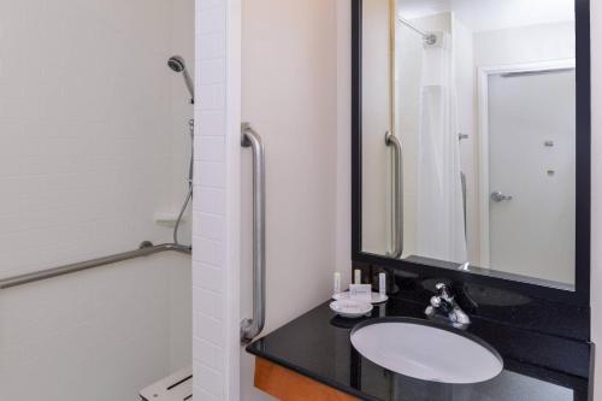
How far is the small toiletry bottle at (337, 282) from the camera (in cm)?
136.2
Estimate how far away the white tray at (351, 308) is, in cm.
123.7
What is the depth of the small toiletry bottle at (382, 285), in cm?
135.5
